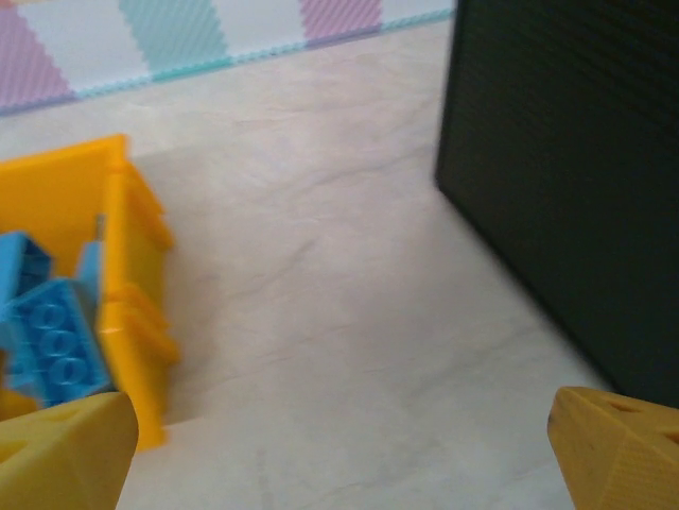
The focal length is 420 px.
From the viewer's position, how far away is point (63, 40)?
412mm

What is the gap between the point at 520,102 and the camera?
0.184 meters

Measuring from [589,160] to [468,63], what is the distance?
0.260 feet

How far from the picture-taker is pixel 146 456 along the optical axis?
226mm

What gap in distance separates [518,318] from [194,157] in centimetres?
28.4

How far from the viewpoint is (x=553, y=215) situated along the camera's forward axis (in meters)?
0.196

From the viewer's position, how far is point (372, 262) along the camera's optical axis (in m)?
0.283

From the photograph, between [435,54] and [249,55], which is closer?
[435,54]

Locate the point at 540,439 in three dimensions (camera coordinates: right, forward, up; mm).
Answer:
(106, 213, -94)

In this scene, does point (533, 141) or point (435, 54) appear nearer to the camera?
point (533, 141)

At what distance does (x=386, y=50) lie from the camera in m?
0.426

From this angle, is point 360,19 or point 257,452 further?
point 360,19

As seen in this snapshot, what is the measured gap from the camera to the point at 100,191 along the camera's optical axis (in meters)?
0.280

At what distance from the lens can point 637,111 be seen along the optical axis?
13.6cm

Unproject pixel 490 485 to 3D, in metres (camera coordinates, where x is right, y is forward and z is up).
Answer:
(0.077, 0.204, -0.113)

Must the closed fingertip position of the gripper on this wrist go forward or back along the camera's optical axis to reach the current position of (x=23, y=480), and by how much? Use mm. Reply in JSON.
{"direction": "back", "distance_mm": 31}

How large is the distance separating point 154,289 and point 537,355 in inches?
9.31

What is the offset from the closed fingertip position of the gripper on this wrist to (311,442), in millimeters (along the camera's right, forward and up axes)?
(-14, 130, -65)

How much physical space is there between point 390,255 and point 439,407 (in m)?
0.103

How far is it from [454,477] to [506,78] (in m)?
0.192

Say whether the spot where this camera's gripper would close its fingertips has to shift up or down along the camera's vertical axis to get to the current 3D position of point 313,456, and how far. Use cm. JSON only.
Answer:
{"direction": "down", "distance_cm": 7.0}

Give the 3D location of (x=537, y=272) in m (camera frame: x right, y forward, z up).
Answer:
(0.112, 0.229, -0.009)

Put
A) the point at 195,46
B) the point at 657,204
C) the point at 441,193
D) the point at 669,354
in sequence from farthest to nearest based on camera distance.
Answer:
the point at 195,46, the point at 441,193, the point at 669,354, the point at 657,204

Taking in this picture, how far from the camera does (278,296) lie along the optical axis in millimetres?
275

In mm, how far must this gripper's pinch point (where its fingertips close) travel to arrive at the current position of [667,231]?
134

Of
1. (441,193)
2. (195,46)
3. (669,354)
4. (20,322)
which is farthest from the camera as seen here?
(195,46)

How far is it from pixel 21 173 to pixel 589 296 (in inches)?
12.93
